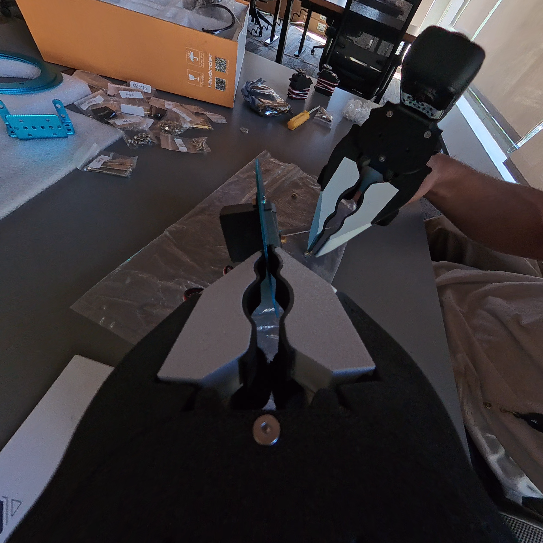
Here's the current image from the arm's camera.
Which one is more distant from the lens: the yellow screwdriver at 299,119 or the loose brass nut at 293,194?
The yellow screwdriver.
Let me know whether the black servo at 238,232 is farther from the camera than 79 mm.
Yes.
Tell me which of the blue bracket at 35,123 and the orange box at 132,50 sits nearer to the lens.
The blue bracket.
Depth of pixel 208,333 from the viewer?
Approximately 7.7 cm.
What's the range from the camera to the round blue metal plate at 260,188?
Approximately 14.5 cm.
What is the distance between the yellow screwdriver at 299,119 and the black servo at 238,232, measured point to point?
Approximately 35.8 cm.
